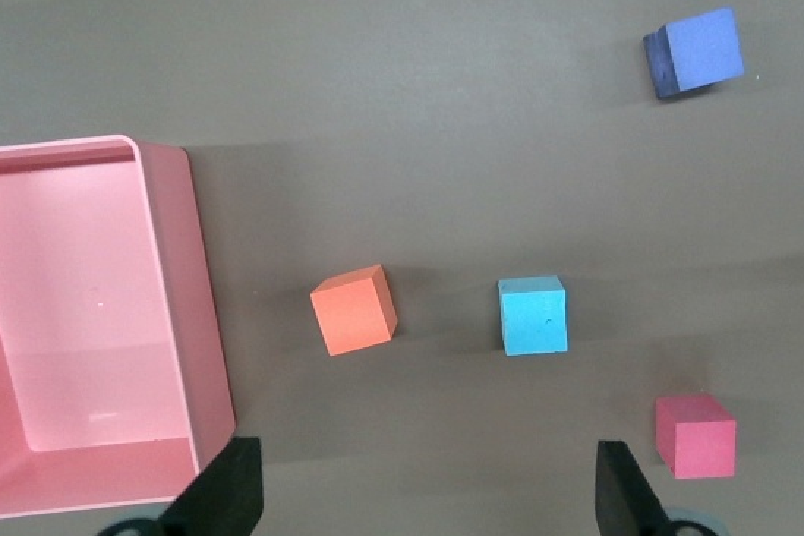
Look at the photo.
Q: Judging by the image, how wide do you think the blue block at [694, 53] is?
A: 78 millimetres
